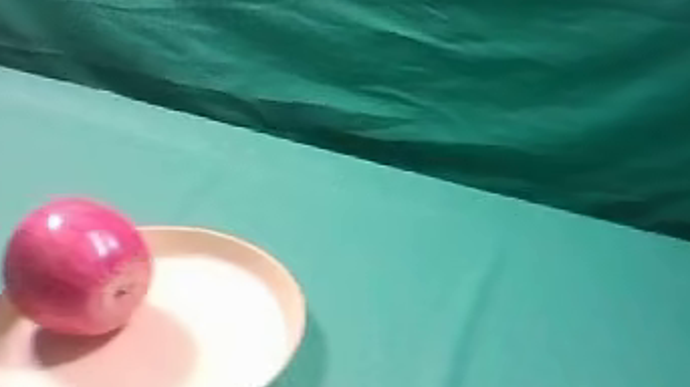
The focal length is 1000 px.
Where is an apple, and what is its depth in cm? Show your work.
Location: (77, 265)
Edges: (51, 333), (102, 204)
Size in the image = sqrt((102 - 51)**2 + (333 - 204)**2) = 139 px
Physical size ~ 7.9 cm
Depth = focal length * physical size / size in the image = 1000 * 7.9 / 139 = 56.8 cm
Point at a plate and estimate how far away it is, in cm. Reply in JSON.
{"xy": [212, 361], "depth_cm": 59.7}
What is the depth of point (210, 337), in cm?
61.4
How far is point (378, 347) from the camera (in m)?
0.63
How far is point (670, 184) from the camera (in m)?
0.79
